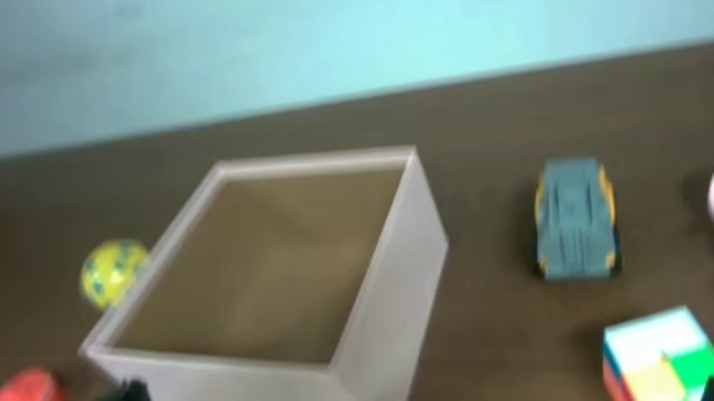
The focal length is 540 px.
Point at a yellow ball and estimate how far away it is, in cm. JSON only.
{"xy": [116, 259], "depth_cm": 48.5}
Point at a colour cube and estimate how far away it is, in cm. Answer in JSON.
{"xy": [662, 362], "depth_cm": 28.7}
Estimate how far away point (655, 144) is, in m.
0.487
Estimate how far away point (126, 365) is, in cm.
33.3
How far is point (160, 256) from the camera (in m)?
0.404
